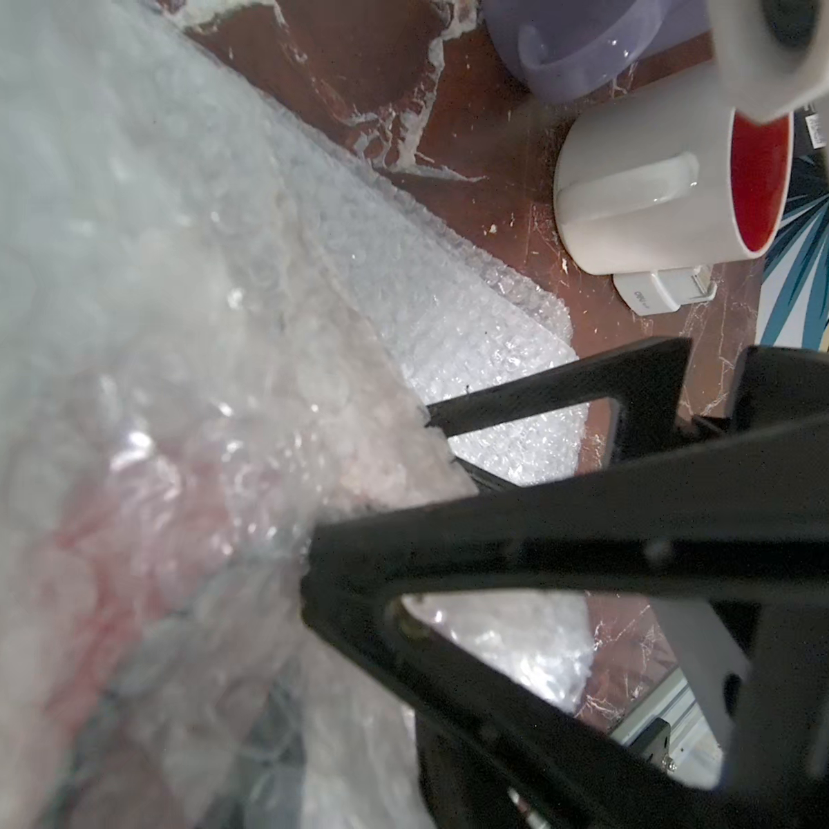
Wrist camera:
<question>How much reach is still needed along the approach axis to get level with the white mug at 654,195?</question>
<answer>Something like 14.6 cm.</answer>
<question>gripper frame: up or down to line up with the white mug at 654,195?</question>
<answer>In gripper coordinates, pointing straight at the white mug at 654,195 requires the gripper to move up.</answer>
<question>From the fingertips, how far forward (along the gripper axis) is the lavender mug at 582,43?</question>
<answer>14.0 cm from the fingertips.</answer>
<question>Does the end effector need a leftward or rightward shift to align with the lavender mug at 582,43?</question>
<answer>Right.</answer>
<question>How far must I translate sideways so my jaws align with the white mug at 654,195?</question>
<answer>12.1 cm to the right, more or less.</answer>
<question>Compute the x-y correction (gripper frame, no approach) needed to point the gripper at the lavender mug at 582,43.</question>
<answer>You'd move 7.9 cm to the right and 12.3 cm up.</answer>
